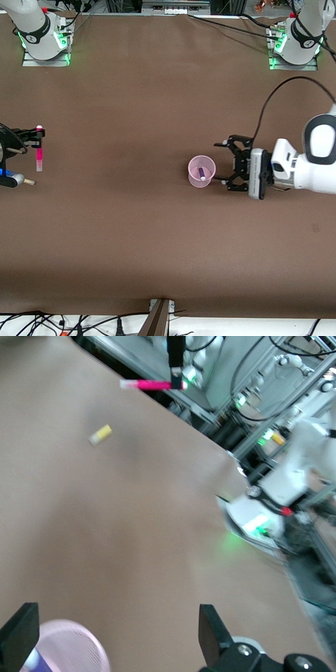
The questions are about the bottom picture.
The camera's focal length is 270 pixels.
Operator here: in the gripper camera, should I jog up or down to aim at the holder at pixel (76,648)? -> Down
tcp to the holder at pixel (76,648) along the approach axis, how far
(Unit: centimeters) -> 13.0cm
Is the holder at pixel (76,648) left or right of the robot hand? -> Left
